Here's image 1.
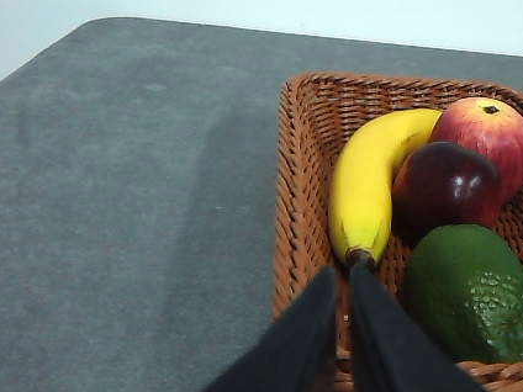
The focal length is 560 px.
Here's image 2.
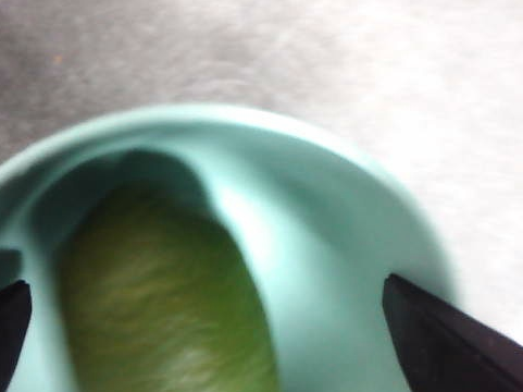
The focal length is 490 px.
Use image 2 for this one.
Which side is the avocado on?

left

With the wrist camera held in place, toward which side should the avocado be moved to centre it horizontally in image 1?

left

